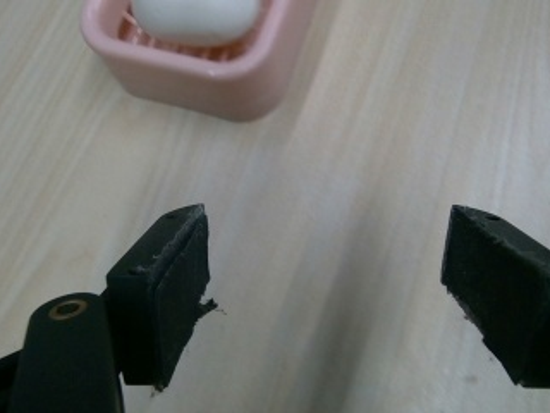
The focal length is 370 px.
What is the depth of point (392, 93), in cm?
16.7
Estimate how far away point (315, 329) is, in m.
0.147
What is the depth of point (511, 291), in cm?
7.5
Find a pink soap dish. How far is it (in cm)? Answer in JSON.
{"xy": [226, 81], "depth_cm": 14.2}
